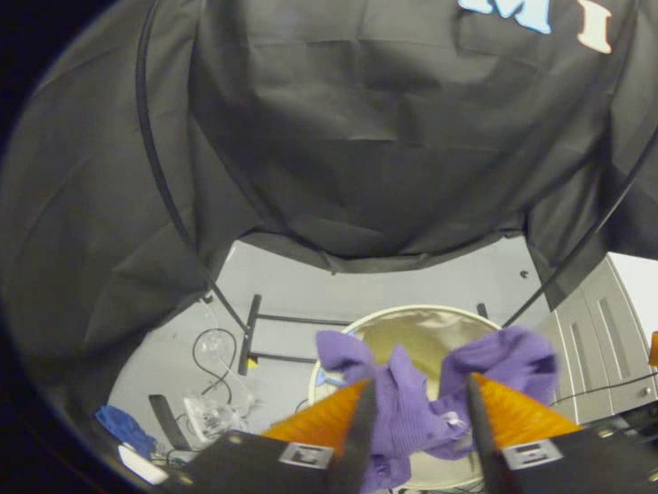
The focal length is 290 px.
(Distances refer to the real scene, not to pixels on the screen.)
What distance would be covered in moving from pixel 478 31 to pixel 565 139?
566 millimetres

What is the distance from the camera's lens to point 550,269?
898 mm

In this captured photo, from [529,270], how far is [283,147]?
1.054 m

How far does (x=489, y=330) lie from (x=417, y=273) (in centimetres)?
55.5

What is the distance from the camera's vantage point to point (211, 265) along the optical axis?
3.369 feet

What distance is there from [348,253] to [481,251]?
526 mm

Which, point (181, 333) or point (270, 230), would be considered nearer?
point (181, 333)

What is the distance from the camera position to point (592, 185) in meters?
0.737

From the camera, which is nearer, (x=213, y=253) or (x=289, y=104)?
(x=289, y=104)

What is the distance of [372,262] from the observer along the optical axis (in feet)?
3.432

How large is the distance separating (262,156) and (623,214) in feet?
4.271

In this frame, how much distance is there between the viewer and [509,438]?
6.6cm

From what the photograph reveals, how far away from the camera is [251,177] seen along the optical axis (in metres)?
0.960

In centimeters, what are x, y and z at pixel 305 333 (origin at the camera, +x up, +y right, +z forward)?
(-32.2, -9.1, 91.7)

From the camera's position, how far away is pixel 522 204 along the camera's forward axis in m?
0.903

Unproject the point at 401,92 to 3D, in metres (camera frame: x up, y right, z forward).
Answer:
(0.506, 0.178, 0.699)

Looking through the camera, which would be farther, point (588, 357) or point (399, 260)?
point (399, 260)

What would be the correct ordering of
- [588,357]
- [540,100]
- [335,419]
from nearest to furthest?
[335,419], [588,357], [540,100]

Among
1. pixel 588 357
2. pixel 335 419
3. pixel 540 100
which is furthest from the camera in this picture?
pixel 540 100

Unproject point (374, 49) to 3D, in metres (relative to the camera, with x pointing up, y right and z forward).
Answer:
(0.632, 0.078, 0.629)

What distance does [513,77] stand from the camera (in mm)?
603

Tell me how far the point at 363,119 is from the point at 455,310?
0.647 meters

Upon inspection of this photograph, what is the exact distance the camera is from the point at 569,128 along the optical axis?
68.2cm
